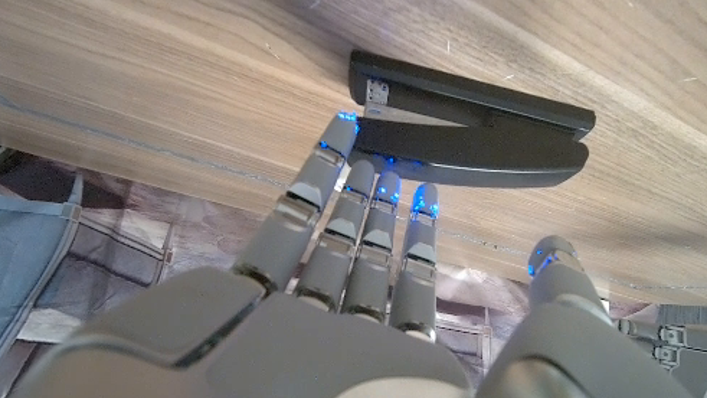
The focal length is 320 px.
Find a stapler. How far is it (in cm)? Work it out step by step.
Position in the image: (481, 124)
Edge pixels: (364, 109), (583, 166)
Apparent span = √((583 - 364)² + (166 - 109)²) = 226 px
Physical span ≈ 13.5 cm
Depth = focal length · physical span / apparent span = 320 · 13.5 / 226 = 19.1 cm
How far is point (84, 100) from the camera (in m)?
0.314
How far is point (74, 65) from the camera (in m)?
0.258
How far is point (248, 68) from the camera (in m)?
0.219
